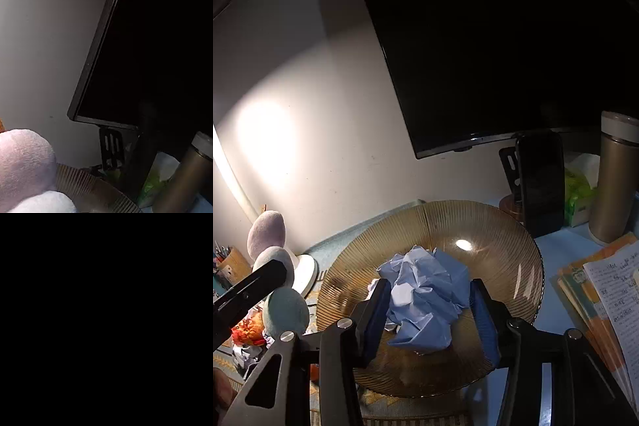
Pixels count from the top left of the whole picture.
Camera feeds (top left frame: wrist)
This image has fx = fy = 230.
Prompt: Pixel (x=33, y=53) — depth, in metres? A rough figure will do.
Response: 0.34 metres

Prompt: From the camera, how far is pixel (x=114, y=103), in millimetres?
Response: 326 millimetres

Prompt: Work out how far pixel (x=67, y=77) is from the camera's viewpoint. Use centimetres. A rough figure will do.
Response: 40 centimetres

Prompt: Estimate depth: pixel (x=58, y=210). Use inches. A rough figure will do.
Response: 4 inches

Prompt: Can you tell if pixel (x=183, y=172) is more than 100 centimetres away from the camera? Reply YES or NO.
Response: NO

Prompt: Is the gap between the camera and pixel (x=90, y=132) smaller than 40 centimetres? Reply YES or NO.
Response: NO

